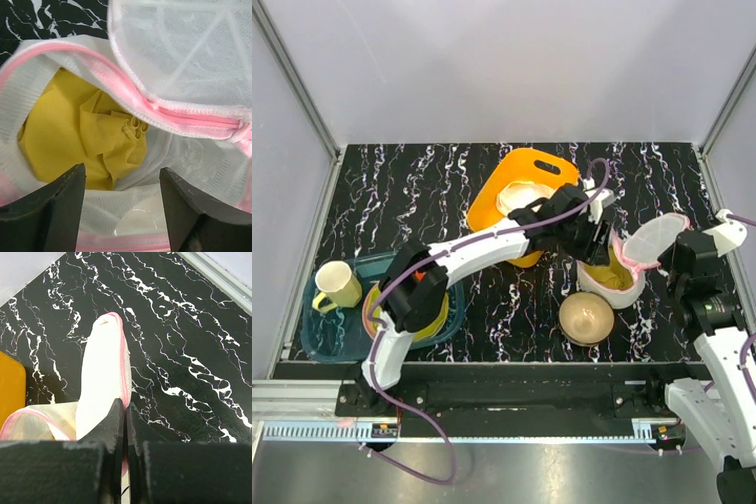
Give the along-axis distance from the fingertip plane to the bra located at 67,140. Measure in m. Reply in plain English.
=> Around 0.055 metres forward.
Are you pointing at the bra located at 67,140 closely enough that the miss is under 0.042 metres? (yes/no)
=> No.
